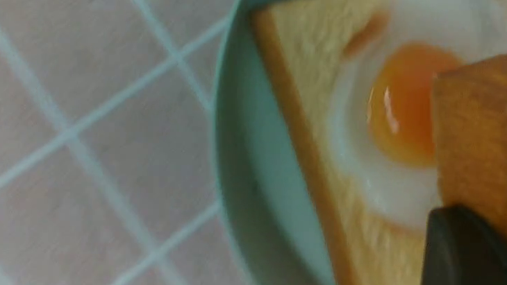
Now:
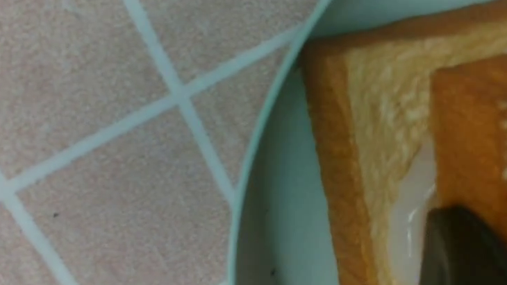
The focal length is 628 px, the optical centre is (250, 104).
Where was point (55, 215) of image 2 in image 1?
[104, 148]
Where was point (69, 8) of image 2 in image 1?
[97, 7]
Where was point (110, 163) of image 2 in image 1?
[137, 109]
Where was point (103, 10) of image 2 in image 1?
[119, 6]
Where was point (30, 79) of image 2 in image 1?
[78, 56]
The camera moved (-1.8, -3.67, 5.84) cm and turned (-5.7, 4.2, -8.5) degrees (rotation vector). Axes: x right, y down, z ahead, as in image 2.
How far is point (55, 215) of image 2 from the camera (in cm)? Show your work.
Match in image 1: (104, 148)
Lens distortion: small
Without the rotation = (104, 148) rotated by (5.7, -4.2, 8.5) degrees = (54, 60)
Parallax in y = 60 − 215 = -155 px
Pixels from centre = 60 − 104 = -44 px
Depth = (focal length × move down − pixels from centre × move ahead) / parallax = (628 × (-3.67) − (-44) × 5.84) / (-155) = (-2304.76 − (-256.96)) / (-155) = -2047.8 / (-155) = 13.2 cm
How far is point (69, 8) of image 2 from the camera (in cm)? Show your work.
Match in image 1: (97, 7)
Lens distortion: small
Without the rotation = (97, 7) rotated by (5.7, -4.2, 8.5) degrees = (65, -87)
Parallax in y = -87 − 8 = -95 px
Pixels from centre = -87 − 104 = -191 px
Depth = (focal length × move down − pixels from centre × move ahead) / parallax = (628 × (-3.67) − (-191) × 5.84) / (-95) = (-2304.76 − (-1115.44)) / (-95) = -1189.32 / (-95) = 12.5 cm
